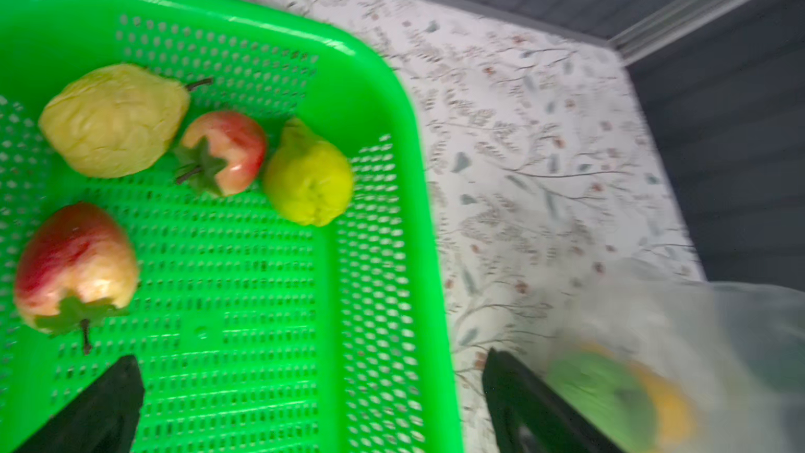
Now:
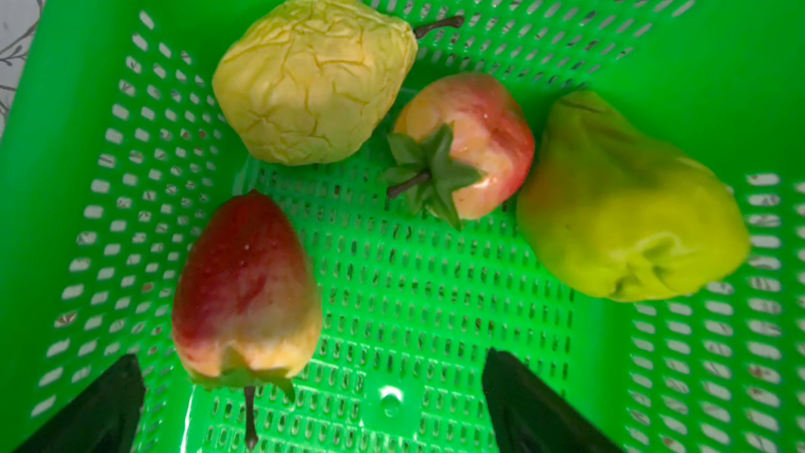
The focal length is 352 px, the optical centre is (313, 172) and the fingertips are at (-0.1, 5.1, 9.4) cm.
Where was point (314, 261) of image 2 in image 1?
[135, 245]
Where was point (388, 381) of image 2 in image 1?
[198, 316]
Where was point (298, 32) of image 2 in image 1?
[100, 87]
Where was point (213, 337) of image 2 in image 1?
[50, 284]
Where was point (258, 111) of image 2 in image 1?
[76, 136]
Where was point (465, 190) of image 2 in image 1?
[221, 173]
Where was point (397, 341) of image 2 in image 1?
[202, 288]
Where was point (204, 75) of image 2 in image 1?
[33, 117]
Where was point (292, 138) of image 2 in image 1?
[103, 151]
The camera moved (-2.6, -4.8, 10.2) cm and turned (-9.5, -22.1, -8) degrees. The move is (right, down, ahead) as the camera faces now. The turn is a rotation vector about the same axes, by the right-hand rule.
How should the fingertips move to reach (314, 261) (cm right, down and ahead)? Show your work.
Same point in image 1: (135, 245)
Lens distortion: small
Without the rotation = (135, 245) rotated by (9.5, 22.1, 8) degrees = (282, 167)
Shift in y = 167 - 261 = -94 px
Pixels from centre = 167 - 172 = -5 px
Depth = (focal length · move down - pixels from centre · move ahead) / shift = (352 · (-4.8) - (-5) · 10.2) / (-94) = (-1689.6 - (-51)) / (-94) = -1638.6 / (-94) = 17.4 cm
Right of the camera ≈ 0.1 cm
Down from the camera ≈ 4.1 cm
Offset = (right, down, depth) - fingertips = (0.1, 4.1, 17.4) - (-0.1, 5.1, 9.4) = (0.2, -1.0, 8.0) cm
Would closing now pinch that exact spot? no
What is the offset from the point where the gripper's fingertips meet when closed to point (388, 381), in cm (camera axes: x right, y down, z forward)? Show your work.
Same point in image 1: (198, 316)
Lens distortion: small
Without the rotation = (198, 316) rotated by (9.5, 22.1, 8) degrees = (327, 239)
Shift in y = 239 - 381 = -142 px
Pixels from centre = 239 - 172 = 67 px
Depth = (focal length · move down - pixels from centre · move ahead) / shift = (352 · (-4.8) - 67 · 10.2) / (-142) = (-1689.6 - 683.4) / (-142) = -2373 / (-142) = 16.7 cm
Right of the camera ≈ 3.5 cm
Down from the camera ≈ 9.3 cm
Offset = (right, down, depth) - fingertips = (3.5, 9.3, 16.7) - (-0.1, 5.1, 9.4) = (3.6, 4.2, 7.3) cm
Would closing now pinch that exact spot? no
